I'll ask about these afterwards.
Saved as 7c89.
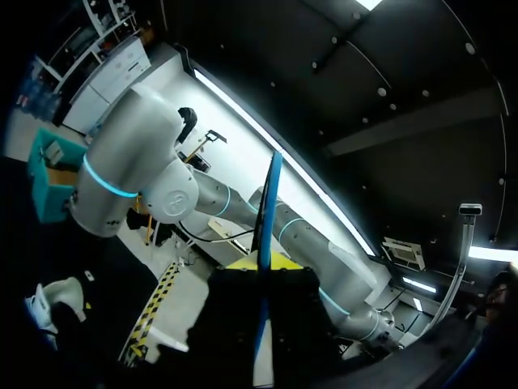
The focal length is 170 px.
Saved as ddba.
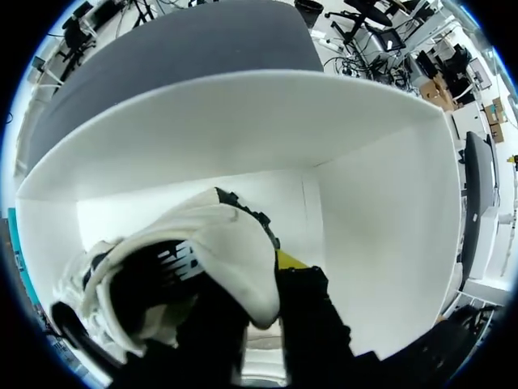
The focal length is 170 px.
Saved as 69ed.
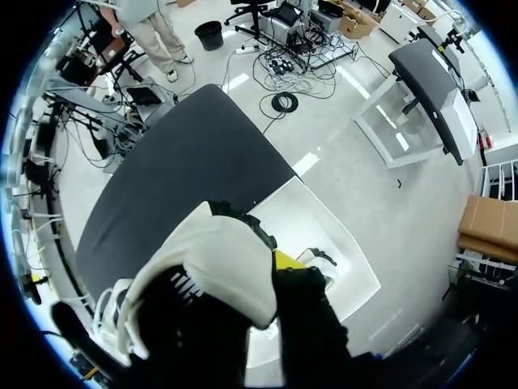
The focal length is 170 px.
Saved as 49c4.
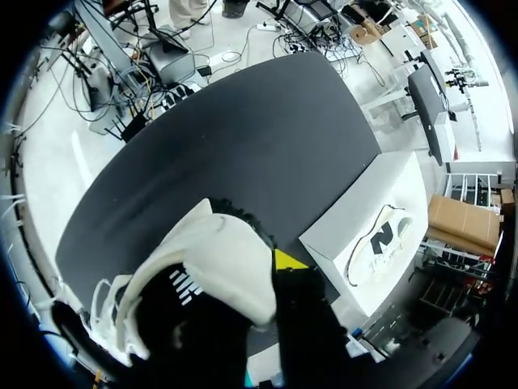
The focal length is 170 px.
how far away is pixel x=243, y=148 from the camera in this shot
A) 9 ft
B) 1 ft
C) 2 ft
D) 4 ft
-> B) 1 ft
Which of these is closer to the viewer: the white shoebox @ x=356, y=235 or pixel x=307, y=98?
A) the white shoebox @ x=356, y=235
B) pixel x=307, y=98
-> A) the white shoebox @ x=356, y=235
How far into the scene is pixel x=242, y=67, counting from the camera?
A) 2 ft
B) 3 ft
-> B) 3 ft
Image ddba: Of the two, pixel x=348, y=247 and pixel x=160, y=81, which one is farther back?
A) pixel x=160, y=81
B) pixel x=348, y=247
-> A) pixel x=160, y=81
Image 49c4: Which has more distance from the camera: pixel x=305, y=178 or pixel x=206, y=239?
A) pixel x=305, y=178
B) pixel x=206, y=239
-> A) pixel x=305, y=178
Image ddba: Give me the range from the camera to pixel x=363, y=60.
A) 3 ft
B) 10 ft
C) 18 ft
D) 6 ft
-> A) 3 ft
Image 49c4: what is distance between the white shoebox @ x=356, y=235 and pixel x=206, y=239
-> 1 ft
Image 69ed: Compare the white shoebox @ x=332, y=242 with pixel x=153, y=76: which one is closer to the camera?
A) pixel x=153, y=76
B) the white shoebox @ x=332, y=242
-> B) the white shoebox @ x=332, y=242
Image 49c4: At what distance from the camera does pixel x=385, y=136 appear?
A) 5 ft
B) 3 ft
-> A) 5 ft
